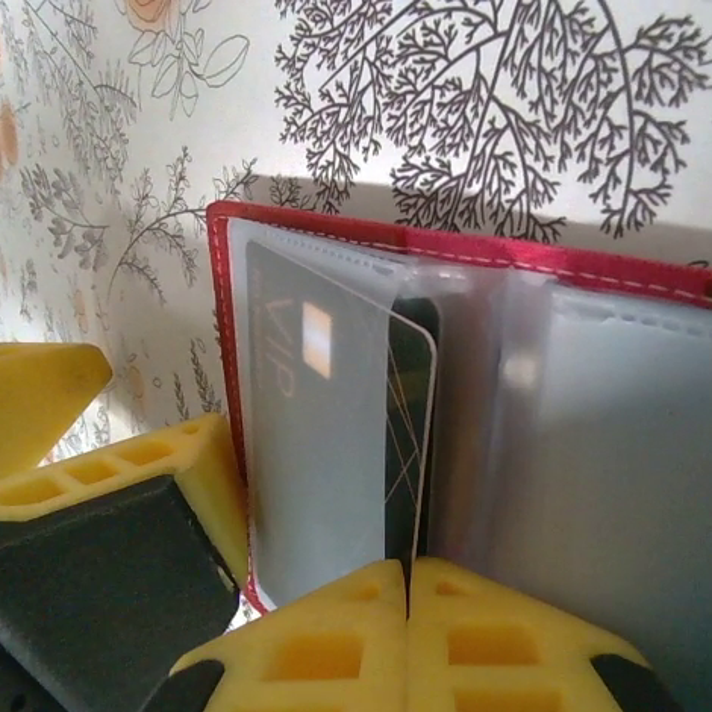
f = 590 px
Figure out if the end effector must move up or down in its own image frame to point at the dark credit card at <412, 432>.
Up.

What's the horizontal offset of the dark credit card at <412, 432> from the tool tip in this view in cm?
Right 0.1 cm.

